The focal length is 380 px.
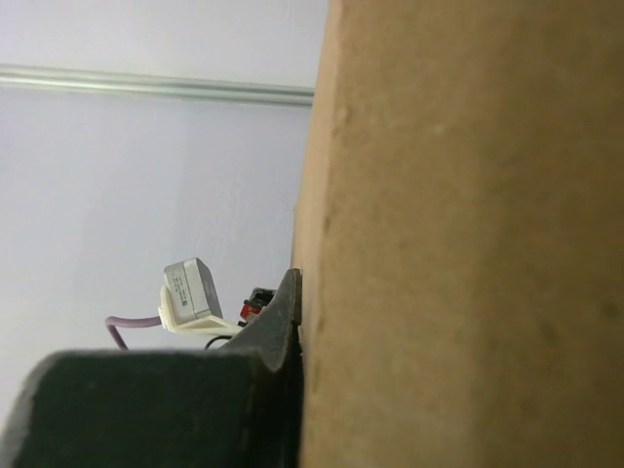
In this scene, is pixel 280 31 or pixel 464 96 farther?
pixel 280 31

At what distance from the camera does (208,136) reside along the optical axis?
0.748m

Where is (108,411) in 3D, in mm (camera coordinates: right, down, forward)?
(-16, 14, 31)

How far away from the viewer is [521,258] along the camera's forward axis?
0.061m

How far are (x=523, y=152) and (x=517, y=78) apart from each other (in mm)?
13

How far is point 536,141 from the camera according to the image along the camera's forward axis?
6.3 centimetres

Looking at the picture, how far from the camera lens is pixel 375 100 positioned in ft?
0.223

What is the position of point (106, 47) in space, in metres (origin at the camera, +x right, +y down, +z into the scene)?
(-0.356, -0.327, 0.659)

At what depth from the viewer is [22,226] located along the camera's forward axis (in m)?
0.707

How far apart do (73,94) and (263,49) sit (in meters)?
0.409

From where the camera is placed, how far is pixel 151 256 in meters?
0.706

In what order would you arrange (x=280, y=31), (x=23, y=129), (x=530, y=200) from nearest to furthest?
(x=530, y=200)
(x=280, y=31)
(x=23, y=129)

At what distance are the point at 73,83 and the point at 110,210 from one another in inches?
10.51

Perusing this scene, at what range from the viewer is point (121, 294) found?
2.272 ft

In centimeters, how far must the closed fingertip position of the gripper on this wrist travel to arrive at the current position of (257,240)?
57.8

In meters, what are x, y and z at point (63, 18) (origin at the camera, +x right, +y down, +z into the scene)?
(-0.389, -0.342, 0.595)

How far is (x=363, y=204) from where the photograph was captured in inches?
2.64

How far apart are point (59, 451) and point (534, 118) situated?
7.6 cm

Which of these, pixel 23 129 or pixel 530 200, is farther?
pixel 23 129

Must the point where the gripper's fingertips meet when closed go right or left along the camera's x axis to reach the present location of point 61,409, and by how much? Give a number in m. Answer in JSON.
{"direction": "left", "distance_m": 0.018}

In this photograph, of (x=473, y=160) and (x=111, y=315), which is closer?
(x=473, y=160)

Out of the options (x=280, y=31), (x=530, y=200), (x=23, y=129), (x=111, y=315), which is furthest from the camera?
(x=23, y=129)

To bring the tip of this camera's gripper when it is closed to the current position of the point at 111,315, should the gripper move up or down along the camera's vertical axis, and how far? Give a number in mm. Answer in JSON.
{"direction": "down", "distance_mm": 128}

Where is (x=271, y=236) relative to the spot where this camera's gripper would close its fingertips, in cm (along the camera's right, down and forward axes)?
(-7.1, -1.5, 57.2)

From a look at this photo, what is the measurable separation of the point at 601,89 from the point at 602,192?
1.7cm

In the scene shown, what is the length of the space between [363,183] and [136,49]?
74.1cm

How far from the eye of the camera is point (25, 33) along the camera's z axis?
638 millimetres
